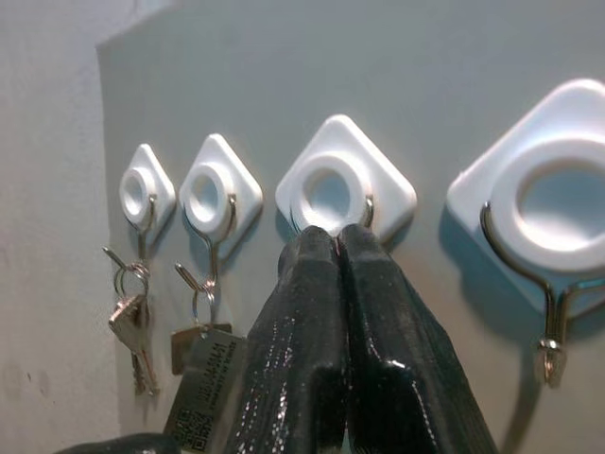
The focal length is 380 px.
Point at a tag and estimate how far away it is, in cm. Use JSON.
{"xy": [217, 355], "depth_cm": 15.3}
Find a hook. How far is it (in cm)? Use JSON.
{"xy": [551, 357], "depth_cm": 8.8}
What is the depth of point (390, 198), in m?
0.112
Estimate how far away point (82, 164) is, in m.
0.263
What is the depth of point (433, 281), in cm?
10.8
